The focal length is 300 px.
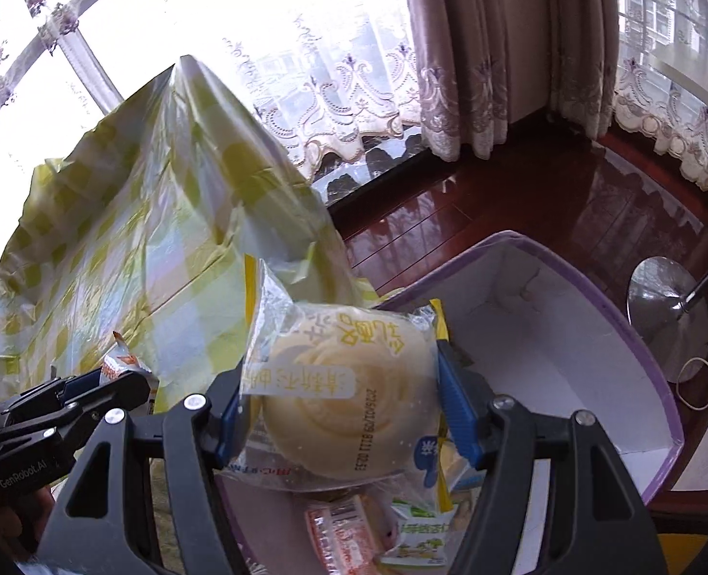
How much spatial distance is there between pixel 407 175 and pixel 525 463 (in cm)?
116.5

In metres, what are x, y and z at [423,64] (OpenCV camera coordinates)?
(0.213, -0.668, 0.694)

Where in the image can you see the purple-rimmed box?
(646, 353)

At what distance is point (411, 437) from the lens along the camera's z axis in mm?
89

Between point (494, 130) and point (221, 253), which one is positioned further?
point (494, 130)

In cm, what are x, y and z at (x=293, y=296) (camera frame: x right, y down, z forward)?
(-4.1, 0.7, 19.9)

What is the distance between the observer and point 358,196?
106.4 cm

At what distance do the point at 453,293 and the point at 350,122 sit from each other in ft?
2.814

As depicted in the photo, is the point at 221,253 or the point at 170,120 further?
the point at 170,120

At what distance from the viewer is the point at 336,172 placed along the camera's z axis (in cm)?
111.4

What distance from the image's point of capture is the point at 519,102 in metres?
0.936

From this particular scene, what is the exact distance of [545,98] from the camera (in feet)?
3.216

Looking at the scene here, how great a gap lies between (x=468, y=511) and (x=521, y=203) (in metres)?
1.018

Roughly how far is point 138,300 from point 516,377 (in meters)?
0.404

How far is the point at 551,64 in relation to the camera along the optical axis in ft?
2.646

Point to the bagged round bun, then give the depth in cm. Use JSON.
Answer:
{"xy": [346, 392], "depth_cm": 8.3}

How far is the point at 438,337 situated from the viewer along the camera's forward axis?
0.366 ft

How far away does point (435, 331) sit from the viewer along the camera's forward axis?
0.369ft

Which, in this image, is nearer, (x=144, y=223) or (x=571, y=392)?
(x=571, y=392)
